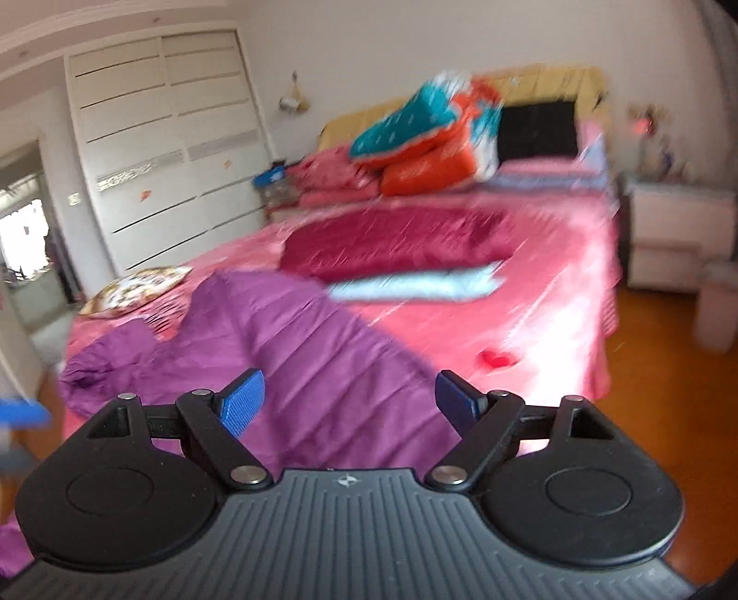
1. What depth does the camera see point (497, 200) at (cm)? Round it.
112 centimetres
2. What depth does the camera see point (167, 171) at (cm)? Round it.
206 centimetres
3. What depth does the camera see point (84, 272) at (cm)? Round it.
200 centimetres
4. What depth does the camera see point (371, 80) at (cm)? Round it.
182 centimetres
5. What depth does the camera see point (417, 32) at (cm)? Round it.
147 centimetres
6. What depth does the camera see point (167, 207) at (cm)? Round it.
211 centimetres
